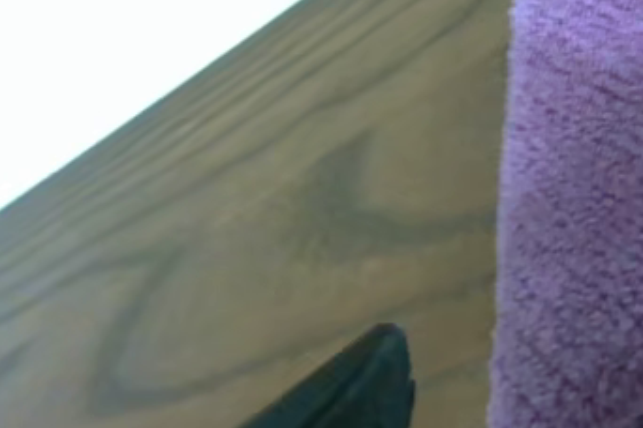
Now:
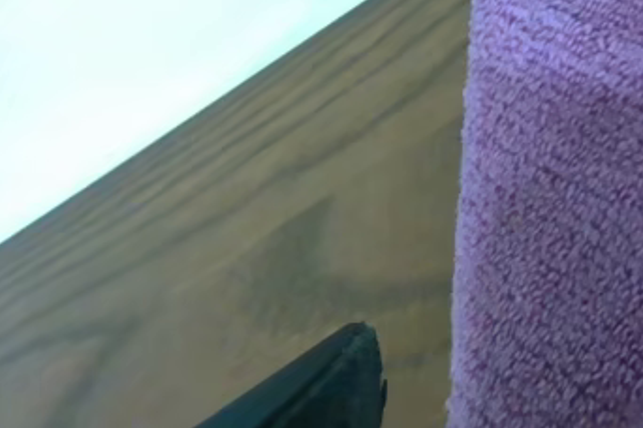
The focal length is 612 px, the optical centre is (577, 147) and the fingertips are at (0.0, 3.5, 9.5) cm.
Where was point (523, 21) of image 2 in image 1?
out of view
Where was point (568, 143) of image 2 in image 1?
[627, 61]
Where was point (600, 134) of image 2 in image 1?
out of view
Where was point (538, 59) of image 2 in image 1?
out of view
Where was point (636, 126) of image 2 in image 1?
out of view
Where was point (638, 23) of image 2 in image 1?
out of view
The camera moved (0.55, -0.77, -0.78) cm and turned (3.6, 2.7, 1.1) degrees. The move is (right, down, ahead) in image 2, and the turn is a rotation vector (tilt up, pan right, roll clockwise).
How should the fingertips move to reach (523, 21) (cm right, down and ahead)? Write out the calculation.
Same point in image 1: out of view, so can't triangulate
Estimated depth ~ 13.4 cm
Right of the camera = (x - centre x) * depth / focal length = (523 - 577) * 13.4 / 612 = -1.2 cm
Down from the camera = (y - centre y) * depth / focal length = (21 - 147) * 13.4 / 612 = -2.8 cm
Offset = (right, down, depth) - fingertips = (-1.2, -2.8, 13.4) - (0.0, 3.5, 9.5) = (-1.2, -6.3, 3.9) cm
Would closing now pinch that exact spot? no
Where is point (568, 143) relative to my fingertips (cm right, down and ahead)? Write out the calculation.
Same point in image 1: (627, 61)
Lens distortion: small
Corrected for the turn = (627, 61) rotated by (-3.6, -2.7, -1.1) degrees = (597, 99)
Parallax in y = 99 - 143 = -44 px
Pixels from centre = 99 - 147 = -48 px
Depth = (focal length * move down - pixels from centre * move ahead) / parallax = (612 * (-0.77) - (-48) * (-0.78)) / (-44) = (-471.24 - 37.44) / (-44) = -508.68 / (-44) = 11.6 cm
Right of the camera = (x - centre x) * depth / focal length = (568 - 577) * 11.6 / 612 = -0.2 cm
Down from the camera = (y - centre y) * depth / focal length = (143 - 147) * 11.6 / 612 = -0.1 cm
Offset = (right, down, depth) - fingertips = (-0.2, -0.1, 11.6) - (0.0, 3.5, 9.5) = (-0.2, -3.6, 2.1) cm
Would closing now pinch that exact spot? no
